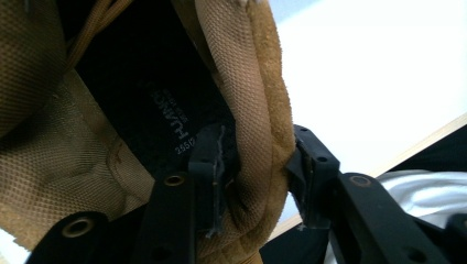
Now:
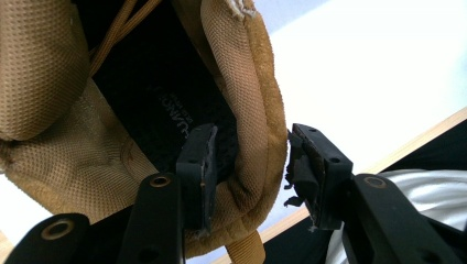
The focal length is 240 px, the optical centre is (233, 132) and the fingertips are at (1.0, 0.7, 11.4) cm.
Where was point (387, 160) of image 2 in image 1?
[392, 160]
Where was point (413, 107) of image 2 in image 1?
[421, 107]
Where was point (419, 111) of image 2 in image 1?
[427, 111]
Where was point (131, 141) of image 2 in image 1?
[120, 142]
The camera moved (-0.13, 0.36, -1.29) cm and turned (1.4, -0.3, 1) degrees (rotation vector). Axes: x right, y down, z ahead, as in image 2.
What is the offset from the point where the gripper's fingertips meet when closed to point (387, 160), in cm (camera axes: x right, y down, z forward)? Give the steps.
Match in image 1: (392, 160)
Lens distortion: small
Without the rotation = (392, 160) rotated by (-1.4, 0.3, -1) degrees = (395, 163)
Shift in x = 395 - 387 = 8 px, too small to triangulate
Estimated depth ≈ 25.2 cm
Right of the camera = (x - centre x) × depth / focal length = (387 - 233) × 25.2 / 240 = 16.2 cm
Down from the camera = (y - centre y) × depth / focal length = (160 - 132) × 25.2 / 240 = 2.9 cm
Offset = (right, down, depth) - fingertips = (16.2, 2.9, 25.2) - (1.0, 0.7, 11.4) = (15.2, 2.2, 13.8) cm
Is that point where the fingertips would close? no
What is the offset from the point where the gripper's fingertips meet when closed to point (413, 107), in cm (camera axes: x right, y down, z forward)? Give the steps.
Match in image 1: (421, 107)
Lens distortion: small
Without the rotation = (421, 107) rotated by (-1.4, 0.3, -1) degrees = (422, 110)
Shift in x = 422 - 413 = 9 px, too small to triangulate
Estimated depth ≈ 24.5 cm
Right of the camera ≈ 18.6 cm
Down from the camera ≈ -2.6 cm
Offset = (right, down, depth) - fingertips = (18.6, -2.6, 24.5) - (1.0, 0.7, 11.4) = (17.6, -3.3, 13.1) cm
Is that point where the fingertips would close? no
